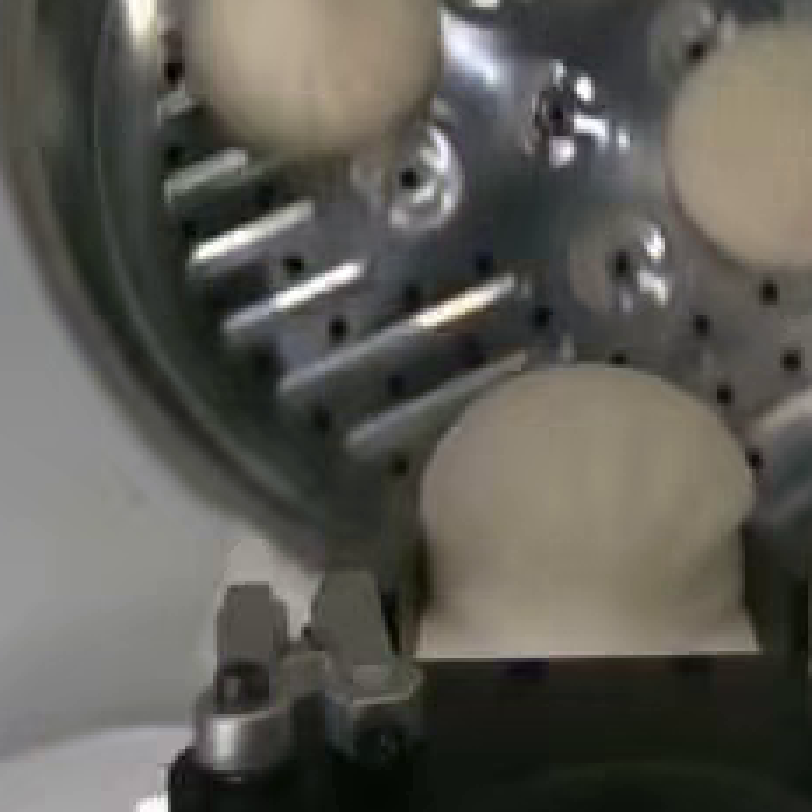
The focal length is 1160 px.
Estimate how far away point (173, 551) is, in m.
0.481
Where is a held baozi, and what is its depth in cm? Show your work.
Location: (586, 495)
Edges: (421, 511), (747, 511)
Span in pixels = 747 - 421 = 326 px
Real span ≈ 6.6 cm
Distance from the camera = focal length * real span / span in pixels = 1160 * 6.6 / 326 = 23.5 cm
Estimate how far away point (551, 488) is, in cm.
22.9
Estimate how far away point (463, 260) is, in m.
0.359
